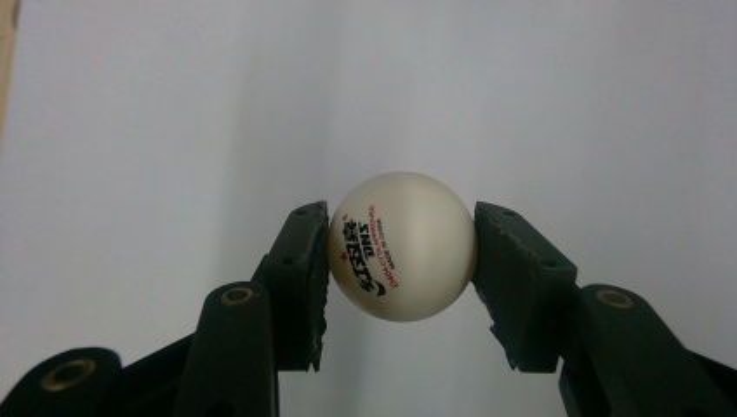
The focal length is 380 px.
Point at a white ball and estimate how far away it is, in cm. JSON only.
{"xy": [402, 233], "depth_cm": 8.0}
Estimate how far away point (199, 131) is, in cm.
27.4
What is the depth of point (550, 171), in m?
0.229
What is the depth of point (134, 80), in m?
0.287
